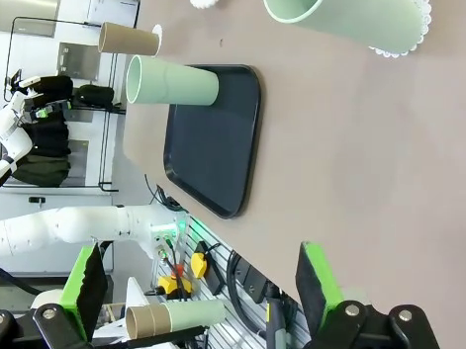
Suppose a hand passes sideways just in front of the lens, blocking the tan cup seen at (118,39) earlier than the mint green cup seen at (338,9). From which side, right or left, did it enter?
left

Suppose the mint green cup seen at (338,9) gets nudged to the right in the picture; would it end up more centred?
no

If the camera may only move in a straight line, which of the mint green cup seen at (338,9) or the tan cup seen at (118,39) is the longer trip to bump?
the tan cup

